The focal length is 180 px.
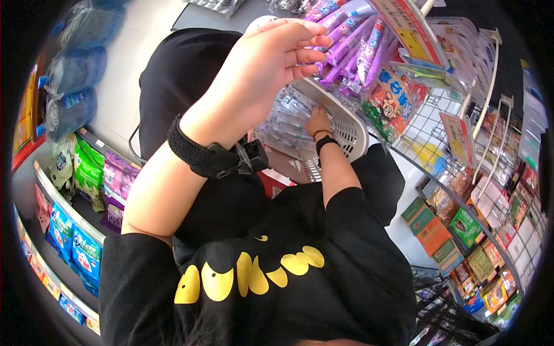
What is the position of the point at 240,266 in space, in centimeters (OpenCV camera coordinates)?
(-4.8, 10.8, 18.0)

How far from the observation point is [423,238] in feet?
3.105

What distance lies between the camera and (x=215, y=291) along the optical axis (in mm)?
141

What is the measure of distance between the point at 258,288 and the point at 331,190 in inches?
8.84

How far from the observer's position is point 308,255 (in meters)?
0.232

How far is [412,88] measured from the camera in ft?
1.185

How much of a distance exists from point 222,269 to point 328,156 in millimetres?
319

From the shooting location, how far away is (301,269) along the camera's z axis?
0.206 metres

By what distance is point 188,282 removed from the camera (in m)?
0.146

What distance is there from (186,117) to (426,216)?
1579 mm

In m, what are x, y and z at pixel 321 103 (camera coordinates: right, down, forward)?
(0.148, -0.262, 0.627)

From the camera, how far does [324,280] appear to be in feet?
0.612

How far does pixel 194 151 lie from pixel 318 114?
470 mm

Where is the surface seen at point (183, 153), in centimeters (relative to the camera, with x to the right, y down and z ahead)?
(-8.2, -1.6, 13.1)

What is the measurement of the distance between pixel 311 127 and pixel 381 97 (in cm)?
22.6

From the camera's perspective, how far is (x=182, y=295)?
0.418 feet

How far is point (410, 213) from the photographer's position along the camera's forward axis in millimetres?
1172
